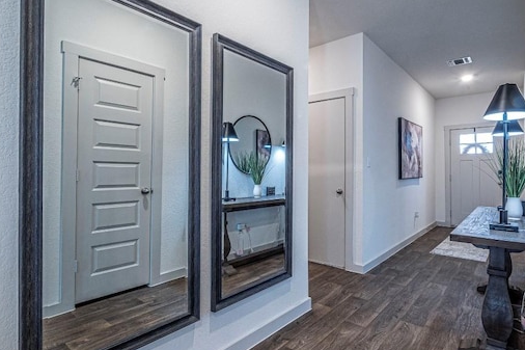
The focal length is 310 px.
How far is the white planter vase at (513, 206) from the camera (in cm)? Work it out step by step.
Edge pixels: (514, 197), (514, 218)
Real span ≈ 17.2 cm
Span in pixels = 218 − 197 = 21 px
Depth = focal length × real span ÷ span in pixels = 310 × 17.2 ÷ 21 = 253.9 cm
